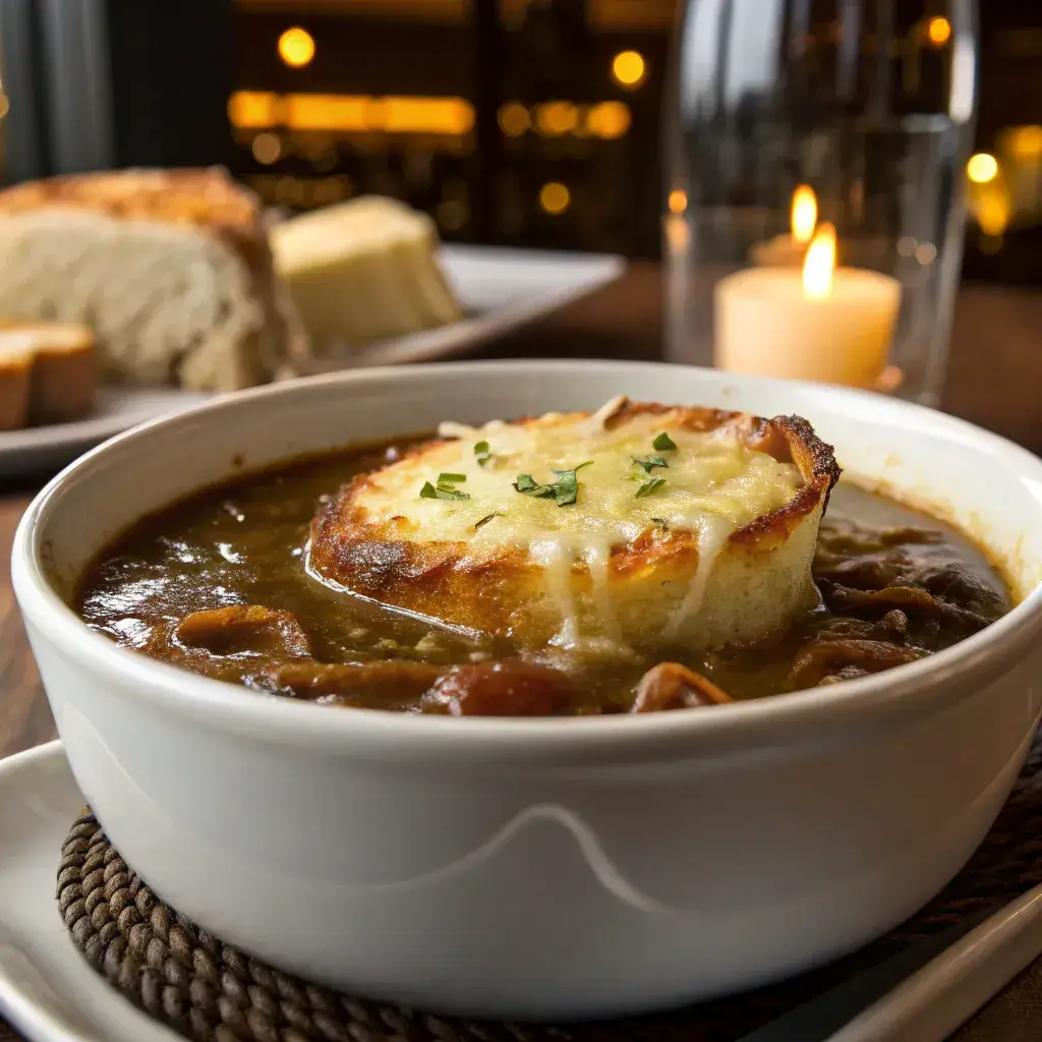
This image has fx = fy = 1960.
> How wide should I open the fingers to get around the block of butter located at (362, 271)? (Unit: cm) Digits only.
5.7
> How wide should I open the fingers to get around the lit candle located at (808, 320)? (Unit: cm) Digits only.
4.8
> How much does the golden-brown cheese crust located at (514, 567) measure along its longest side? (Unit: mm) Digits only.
72
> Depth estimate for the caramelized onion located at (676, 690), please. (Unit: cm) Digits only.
23.1
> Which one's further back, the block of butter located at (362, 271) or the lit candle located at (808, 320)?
block of butter
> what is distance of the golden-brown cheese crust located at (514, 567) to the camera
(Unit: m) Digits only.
0.259
